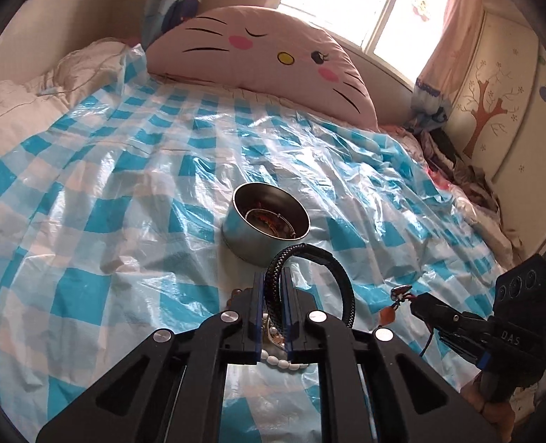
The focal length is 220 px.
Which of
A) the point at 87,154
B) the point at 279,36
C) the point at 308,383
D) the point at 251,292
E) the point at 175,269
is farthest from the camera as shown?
the point at 279,36

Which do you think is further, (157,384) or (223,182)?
(223,182)

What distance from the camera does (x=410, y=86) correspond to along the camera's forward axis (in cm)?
104.5

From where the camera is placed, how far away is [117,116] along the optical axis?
1.214 ft

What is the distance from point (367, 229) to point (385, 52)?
1434 millimetres

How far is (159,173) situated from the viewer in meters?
0.265

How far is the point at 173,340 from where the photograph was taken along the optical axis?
0.215ft

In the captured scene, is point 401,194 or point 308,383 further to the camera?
point 401,194

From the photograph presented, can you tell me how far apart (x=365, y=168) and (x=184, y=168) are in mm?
521

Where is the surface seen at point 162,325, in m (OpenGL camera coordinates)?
(-0.081, -0.077, -0.132)

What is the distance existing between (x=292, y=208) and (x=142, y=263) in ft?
0.643

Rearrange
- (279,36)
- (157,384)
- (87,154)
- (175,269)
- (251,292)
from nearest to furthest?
(157,384) < (251,292) < (175,269) < (87,154) < (279,36)

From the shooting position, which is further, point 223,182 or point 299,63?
point 299,63

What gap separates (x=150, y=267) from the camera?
0.588 feet

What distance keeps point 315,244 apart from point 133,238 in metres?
0.229

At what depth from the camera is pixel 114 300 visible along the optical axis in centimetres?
13.8

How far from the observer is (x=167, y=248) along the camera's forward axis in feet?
0.656

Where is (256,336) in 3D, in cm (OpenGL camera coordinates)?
(-0.6, -4.3, -7.3)

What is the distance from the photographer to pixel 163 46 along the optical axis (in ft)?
1.798

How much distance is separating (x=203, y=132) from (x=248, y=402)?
47.5cm

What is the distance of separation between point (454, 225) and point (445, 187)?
476 mm

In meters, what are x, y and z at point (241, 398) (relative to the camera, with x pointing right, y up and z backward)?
(-0.020, -0.121, -0.111)

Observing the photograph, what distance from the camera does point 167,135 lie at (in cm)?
37.3
